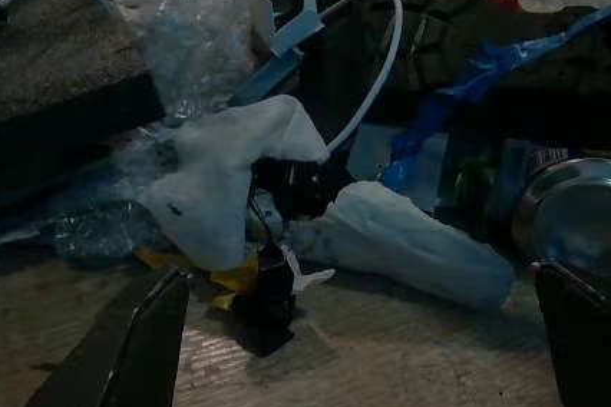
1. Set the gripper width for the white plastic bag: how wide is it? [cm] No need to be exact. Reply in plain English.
My estimate is 3 centimeters.
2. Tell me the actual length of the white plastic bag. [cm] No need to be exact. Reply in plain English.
That's around 8 centimeters.
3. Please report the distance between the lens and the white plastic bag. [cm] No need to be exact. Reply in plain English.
About 23 centimeters from the camera.
